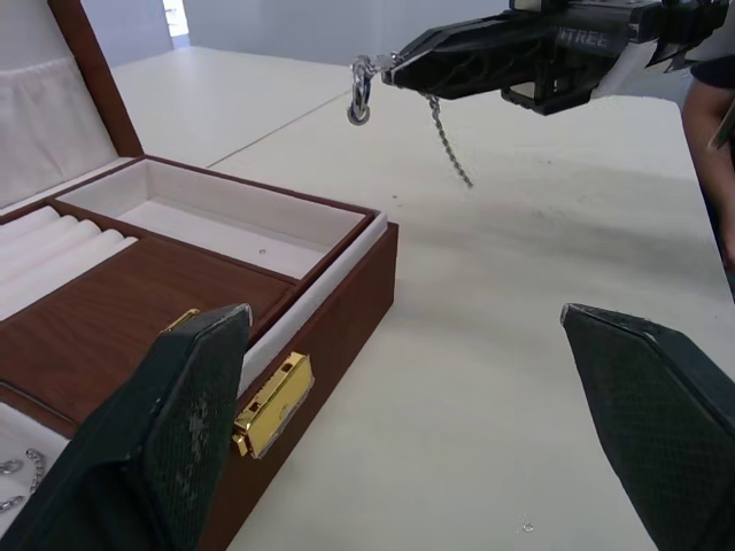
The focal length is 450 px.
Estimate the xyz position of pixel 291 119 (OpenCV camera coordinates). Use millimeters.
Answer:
(-84, -169, 497)

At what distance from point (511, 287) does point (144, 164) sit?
9.02 inches

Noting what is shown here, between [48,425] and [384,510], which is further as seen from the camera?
[384,510]

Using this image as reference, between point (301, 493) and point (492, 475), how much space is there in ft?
0.233

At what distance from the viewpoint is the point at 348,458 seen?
175 millimetres

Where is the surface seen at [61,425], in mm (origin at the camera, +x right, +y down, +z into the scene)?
(-81, 40, 118)

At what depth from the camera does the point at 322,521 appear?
0.155 metres

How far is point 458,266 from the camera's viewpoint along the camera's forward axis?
278 millimetres

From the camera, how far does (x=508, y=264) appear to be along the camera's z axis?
28.0 cm

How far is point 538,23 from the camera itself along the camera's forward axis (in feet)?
0.645

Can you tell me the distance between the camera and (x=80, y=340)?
143 millimetres

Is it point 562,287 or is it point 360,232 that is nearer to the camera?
point 360,232

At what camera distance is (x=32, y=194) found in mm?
241

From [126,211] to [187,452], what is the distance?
23.9cm

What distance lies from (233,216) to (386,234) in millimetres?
97

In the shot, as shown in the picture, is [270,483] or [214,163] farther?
[214,163]

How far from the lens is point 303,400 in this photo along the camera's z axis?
158 mm

